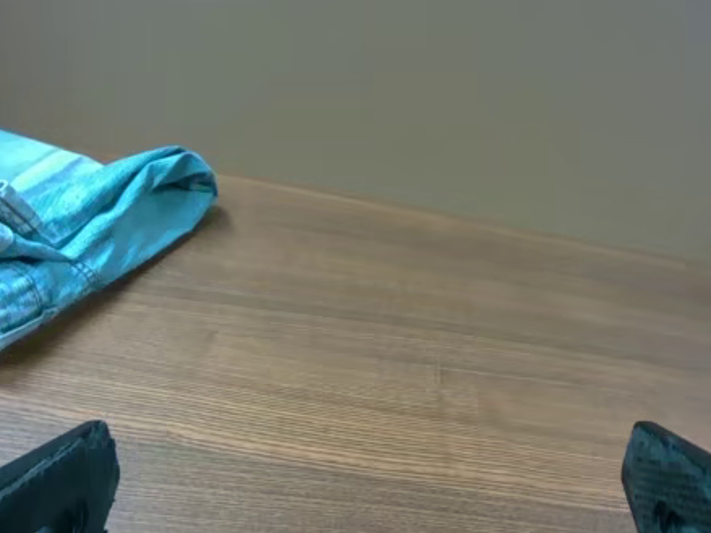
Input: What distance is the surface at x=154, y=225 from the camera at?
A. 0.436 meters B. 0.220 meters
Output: A
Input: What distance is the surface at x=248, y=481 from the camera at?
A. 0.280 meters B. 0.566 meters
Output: A
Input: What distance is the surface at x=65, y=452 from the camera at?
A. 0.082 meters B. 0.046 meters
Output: A
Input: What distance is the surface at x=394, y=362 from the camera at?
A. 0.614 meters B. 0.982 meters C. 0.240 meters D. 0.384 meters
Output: D
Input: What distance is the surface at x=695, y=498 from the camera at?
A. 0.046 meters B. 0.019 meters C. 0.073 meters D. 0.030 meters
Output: C
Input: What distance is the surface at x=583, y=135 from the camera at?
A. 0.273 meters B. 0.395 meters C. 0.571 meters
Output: C
